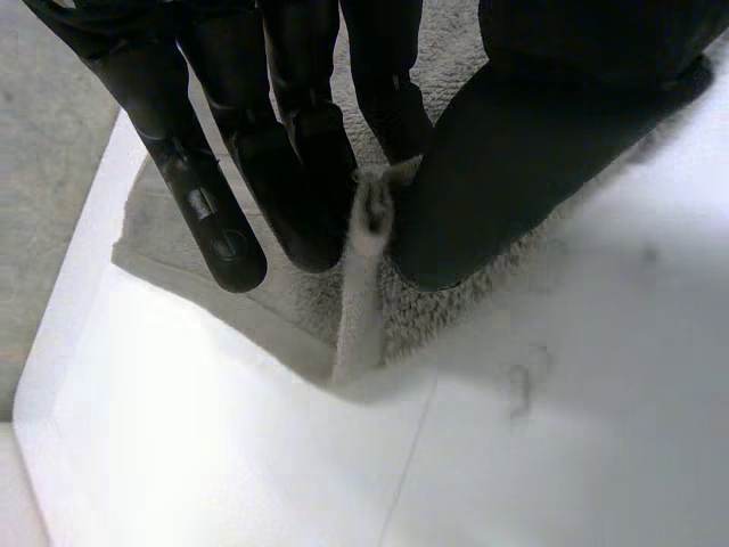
Query: what is distance of the spot at pixel <29, 528> to the camera
Use inches. Round it.
Result: 15 in.
Query: Next, the distance between the spot at pixel <709, 385> and the spot at pixel <545, 471>. Use inches. Round it.
Result: 2 in.
Query: What's the camera depth reading for the spot at pixel <576, 268>? Use inches. Round it.
Result: 5 in.
Query: What is the distance between the camera and the spot at pixel <709, 385>? Use inches. Round it.
Result: 4 in.
Query: The spot at pixel <653, 318> — depth? Use inches. Round it.
Result: 5 in.
Query: Please identify which of the spot at pixel <326, 467> and the spot at pixel <545, 471> is nearest the camera.
Result: The spot at pixel <545, 471>.
